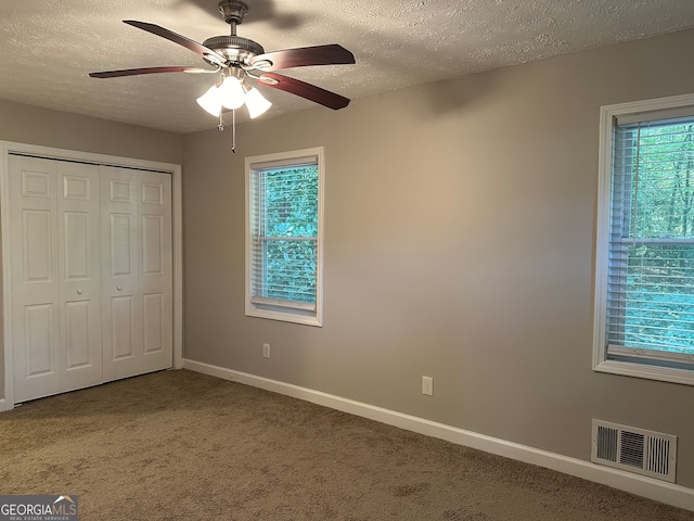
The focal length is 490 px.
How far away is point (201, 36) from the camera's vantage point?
2.53 metres

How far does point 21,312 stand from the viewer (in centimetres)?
383

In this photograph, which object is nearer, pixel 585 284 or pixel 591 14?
pixel 591 14

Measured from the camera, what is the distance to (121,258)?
4.46m

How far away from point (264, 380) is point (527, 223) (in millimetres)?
2591

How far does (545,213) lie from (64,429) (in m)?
3.45

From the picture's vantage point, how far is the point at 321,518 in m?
2.34

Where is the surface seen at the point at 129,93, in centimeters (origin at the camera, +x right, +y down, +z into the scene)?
(-154, -118, 346)

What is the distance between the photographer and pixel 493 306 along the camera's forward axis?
301 cm

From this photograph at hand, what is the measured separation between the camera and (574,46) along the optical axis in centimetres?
260

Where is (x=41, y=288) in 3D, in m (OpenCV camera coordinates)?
(-2.46, 0.22, 3.94)

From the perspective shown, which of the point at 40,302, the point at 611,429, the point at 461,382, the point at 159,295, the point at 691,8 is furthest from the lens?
the point at 159,295

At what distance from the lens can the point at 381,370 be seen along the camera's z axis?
353 centimetres

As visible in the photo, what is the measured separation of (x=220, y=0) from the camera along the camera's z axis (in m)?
2.12

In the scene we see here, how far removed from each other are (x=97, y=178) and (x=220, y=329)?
172cm

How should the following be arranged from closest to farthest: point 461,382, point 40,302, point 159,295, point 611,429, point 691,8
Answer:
point 691,8, point 611,429, point 461,382, point 40,302, point 159,295

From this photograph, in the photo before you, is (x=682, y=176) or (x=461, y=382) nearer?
(x=682, y=176)

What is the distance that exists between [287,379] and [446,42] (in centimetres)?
283

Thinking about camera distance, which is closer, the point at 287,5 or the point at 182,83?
the point at 287,5

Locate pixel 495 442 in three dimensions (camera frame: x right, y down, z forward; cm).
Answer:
(91, 112, 302)

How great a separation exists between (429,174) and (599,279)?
121 centimetres

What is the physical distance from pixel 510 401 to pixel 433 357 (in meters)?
0.55

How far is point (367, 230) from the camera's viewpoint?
11.7ft
